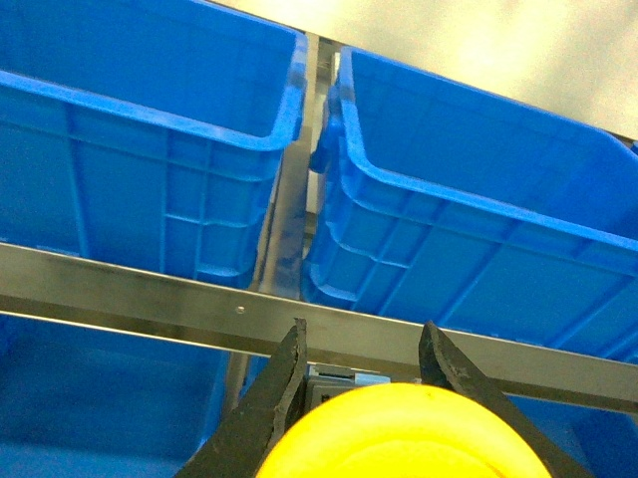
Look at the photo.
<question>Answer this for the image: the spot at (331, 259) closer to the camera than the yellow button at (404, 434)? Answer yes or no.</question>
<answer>No.</answer>
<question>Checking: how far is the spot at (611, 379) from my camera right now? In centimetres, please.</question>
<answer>44.7cm.</answer>
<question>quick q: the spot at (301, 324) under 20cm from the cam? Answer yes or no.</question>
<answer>Yes.</answer>
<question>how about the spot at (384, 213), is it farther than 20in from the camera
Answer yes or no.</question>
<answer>No.</answer>
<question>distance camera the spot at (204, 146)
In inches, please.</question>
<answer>10.8in.</answer>
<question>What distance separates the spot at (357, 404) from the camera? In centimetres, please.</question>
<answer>6.8cm.</answer>
